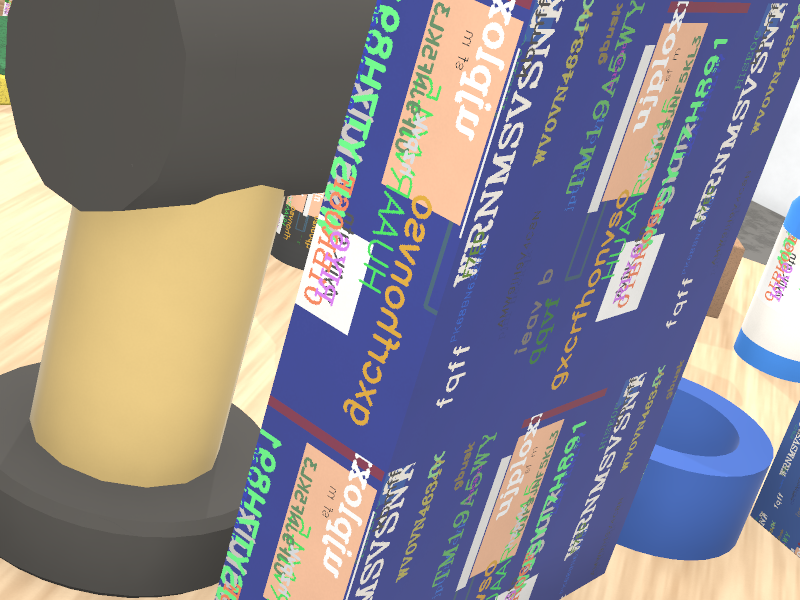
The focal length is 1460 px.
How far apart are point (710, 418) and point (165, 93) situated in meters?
0.390

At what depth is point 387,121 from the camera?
0.440 meters

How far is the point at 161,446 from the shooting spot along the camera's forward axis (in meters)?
0.559

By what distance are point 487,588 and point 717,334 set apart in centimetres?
46.9

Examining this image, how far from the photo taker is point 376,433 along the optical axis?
1.514 ft

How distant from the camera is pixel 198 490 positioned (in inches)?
22.57

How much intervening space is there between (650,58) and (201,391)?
21.1cm

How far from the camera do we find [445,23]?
0.422 m

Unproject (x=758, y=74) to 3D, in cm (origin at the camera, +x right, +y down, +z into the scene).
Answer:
(13.3, -8.4, 54.4)

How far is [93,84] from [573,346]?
192 millimetres

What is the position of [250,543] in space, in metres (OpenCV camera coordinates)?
(-0.052, 0.084, 0.504)

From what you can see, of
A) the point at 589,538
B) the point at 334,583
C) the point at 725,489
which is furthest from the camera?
the point at 725,489

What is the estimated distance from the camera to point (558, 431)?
552 millimetres

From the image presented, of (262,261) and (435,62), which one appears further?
(262,261)

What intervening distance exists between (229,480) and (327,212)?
0.167m

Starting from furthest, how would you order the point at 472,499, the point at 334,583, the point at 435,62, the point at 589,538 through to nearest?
the point at 589,538 → the point at 472,499 → the point at 334,583 → the point at 435,62

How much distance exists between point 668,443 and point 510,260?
0.342m

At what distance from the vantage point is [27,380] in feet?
2.015

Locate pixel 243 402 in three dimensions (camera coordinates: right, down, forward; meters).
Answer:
(-0.077, 0.051, 0.723)

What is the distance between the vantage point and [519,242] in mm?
459

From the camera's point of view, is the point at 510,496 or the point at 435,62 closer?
the point at 435,62

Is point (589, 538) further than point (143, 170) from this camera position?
Yes

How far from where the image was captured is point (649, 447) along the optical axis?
637 mm
